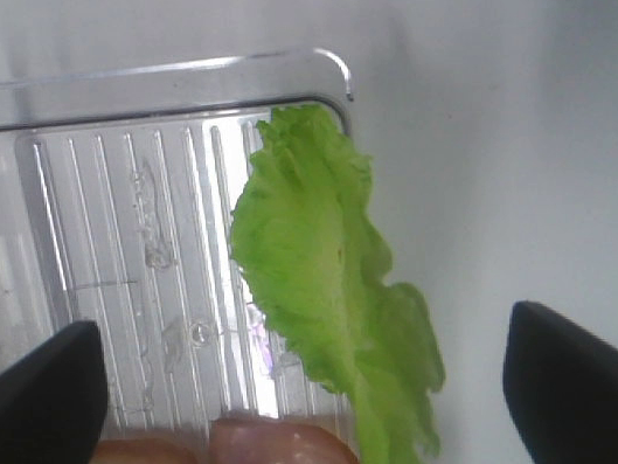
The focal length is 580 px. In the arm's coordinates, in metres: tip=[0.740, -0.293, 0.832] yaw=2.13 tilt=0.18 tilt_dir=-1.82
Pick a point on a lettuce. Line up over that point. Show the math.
Lettuce: at (324, 295)
Going straight down, the gripper lands at: (317, 246)
Error right in the image ≈ 0.003 m
Error up in the image ≈ -0.018 m
Image right, in the arm's axes = (cos(yaw), sin(yaw)) = (cos(2.13), sin(2.13)) = (-0.531, 0.848)
Image up, in the arm's axes = (-sin(yaw), cos(yaw)) = (-0.848, -0.531)
Move = error right × image right + error up × image up = 0.003 × (-0.531, 0.848) + (-0.018) × (-0.848, -0.531) = (0.014, 0.012) m
Target = tip + move = (0.740, -0.293) + (0.014, 0.012) = (0.754, -0.281) m
Length of the move = √(0.014² + 0.012²) = 0.018 m
Lined up before moving (within 0.02 m)? 0.018 < 0.02, so yes
